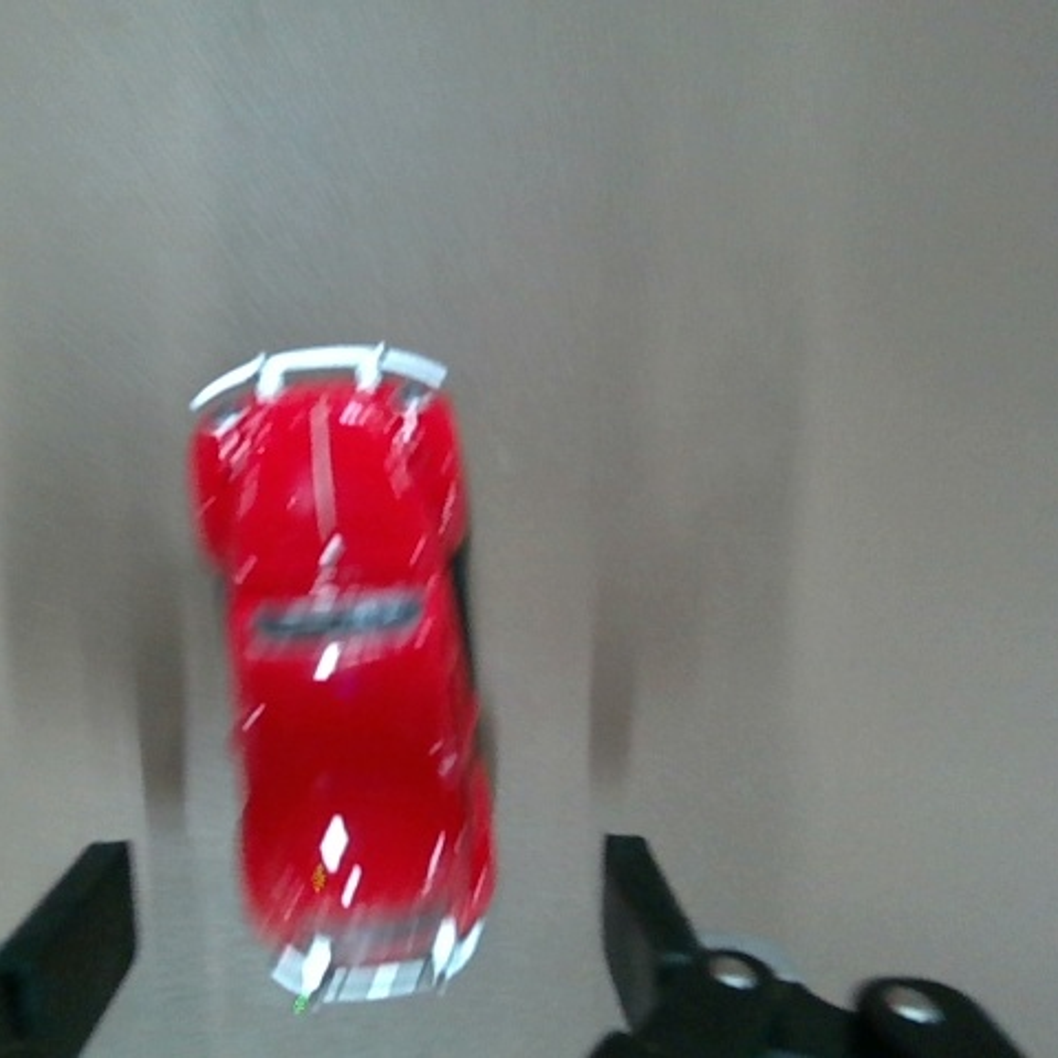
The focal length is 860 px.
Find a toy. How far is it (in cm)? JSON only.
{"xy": [327, 468], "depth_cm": 13.8}
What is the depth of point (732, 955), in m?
0.108
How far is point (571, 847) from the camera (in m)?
0.172
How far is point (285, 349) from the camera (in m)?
0.157
